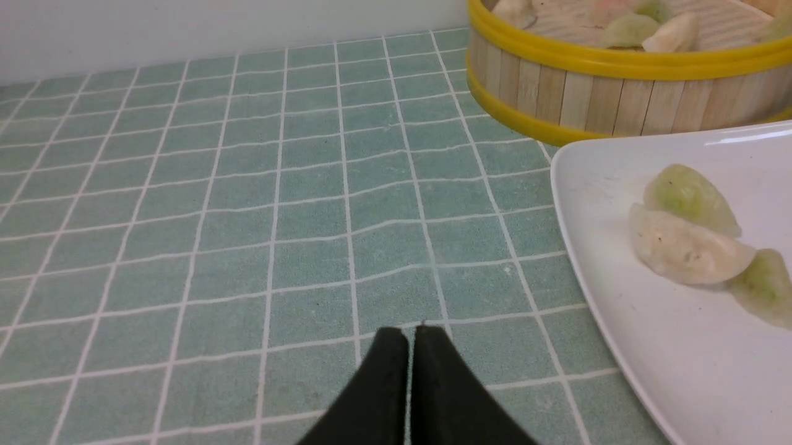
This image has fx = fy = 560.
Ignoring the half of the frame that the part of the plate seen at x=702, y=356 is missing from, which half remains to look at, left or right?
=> right
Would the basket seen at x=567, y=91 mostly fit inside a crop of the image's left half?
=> no
